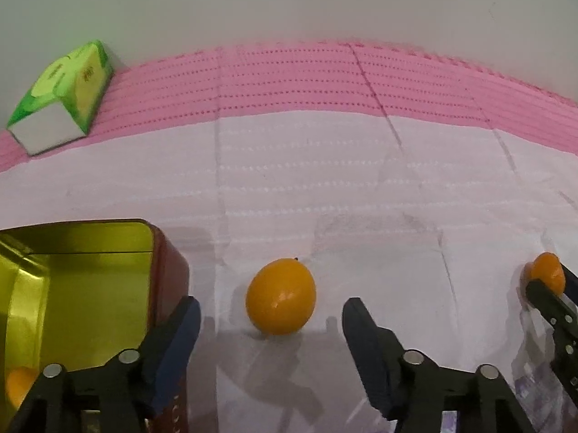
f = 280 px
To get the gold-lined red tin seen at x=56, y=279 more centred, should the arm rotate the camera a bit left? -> yes
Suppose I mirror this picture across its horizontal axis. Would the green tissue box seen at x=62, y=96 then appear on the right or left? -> left
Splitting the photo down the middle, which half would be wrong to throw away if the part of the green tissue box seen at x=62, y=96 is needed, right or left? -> left
